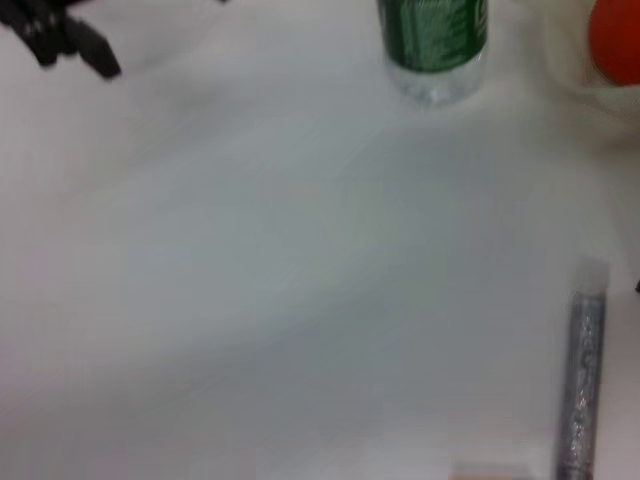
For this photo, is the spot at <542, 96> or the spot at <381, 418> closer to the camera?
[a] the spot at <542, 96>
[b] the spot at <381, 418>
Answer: b
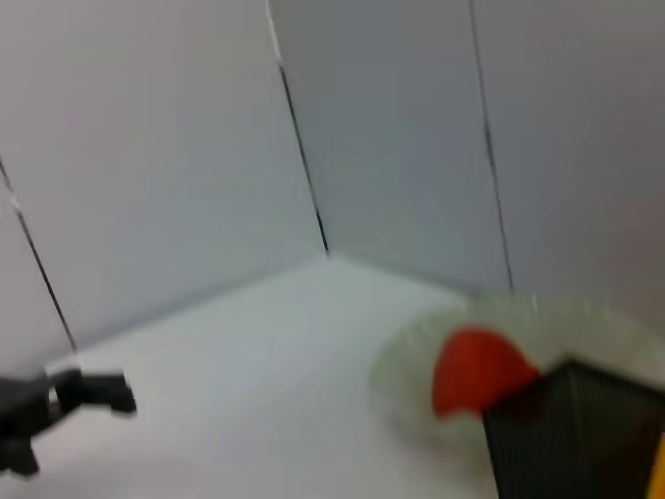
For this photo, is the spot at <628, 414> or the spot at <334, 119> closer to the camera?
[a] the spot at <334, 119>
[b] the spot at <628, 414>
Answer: b
